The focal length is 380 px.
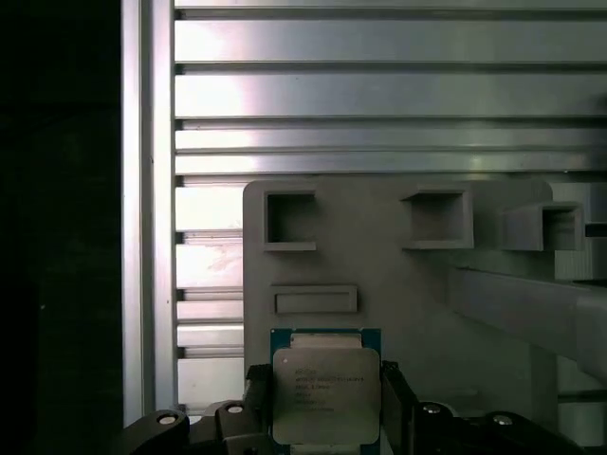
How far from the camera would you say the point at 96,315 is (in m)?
1.078

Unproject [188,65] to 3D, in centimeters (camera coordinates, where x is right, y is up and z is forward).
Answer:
(-8.1, 11.9, 26.8)

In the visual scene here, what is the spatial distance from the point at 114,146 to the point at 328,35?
39.56 inches

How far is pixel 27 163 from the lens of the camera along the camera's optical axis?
42.45 inches

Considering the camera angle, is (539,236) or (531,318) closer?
(531,318)

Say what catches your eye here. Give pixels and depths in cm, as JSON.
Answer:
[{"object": "cpu", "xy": [326, 392], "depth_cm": 14.6}, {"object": "tray", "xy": [379, 276], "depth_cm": 25.9}]

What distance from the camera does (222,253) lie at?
263 millimetres

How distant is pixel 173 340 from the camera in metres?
0.261

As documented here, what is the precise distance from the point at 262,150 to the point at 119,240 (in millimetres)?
964

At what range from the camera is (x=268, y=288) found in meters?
0.246

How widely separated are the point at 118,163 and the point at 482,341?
1.096 m

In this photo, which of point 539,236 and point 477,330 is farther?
point 477,330

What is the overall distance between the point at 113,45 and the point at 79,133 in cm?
27.7

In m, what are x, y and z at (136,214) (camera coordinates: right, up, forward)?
(-0.115, 0.012, 0.261)

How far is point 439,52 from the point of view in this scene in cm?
27.0

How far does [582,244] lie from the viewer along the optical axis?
224 millimetres

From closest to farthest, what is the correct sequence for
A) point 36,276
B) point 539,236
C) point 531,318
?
point 531,318 → point 539,236 → point 36,276

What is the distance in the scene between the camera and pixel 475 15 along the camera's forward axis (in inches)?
10.70
